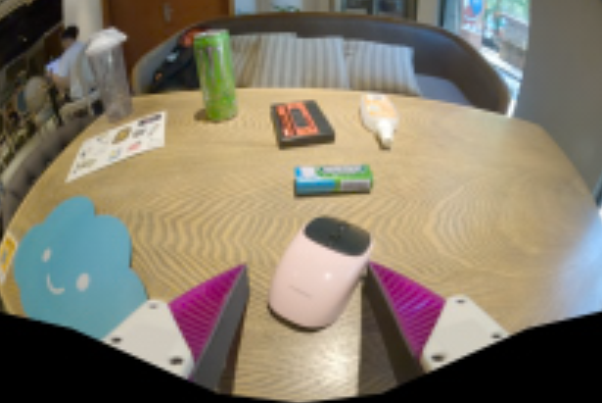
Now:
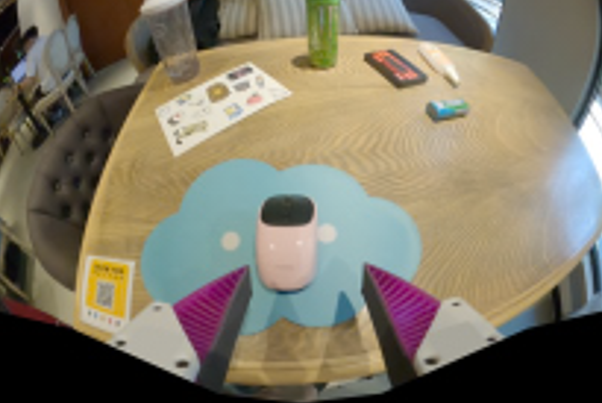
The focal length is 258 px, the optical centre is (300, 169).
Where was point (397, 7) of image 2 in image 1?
[402, 65]
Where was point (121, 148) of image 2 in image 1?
[53, 166]
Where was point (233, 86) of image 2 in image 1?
[134, 132]
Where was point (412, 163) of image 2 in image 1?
[207, 248]
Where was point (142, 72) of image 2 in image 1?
hidden
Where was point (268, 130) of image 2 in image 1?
[118, 177]
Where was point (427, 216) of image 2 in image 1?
hidden
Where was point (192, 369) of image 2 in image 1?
on the gripper
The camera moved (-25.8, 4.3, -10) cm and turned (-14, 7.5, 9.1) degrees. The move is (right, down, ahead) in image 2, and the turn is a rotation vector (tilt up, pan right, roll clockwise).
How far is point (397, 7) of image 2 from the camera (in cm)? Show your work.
Same point in image 1: (402, 65)
Lens distortion: too large to triangulate
Estimated depth ≈ 104.6 cm
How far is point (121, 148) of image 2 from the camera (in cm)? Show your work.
Same point in image 1: (53, 166)
Lens distortion: too large to triangulate
Estimated depth ≈ 37.0 cm
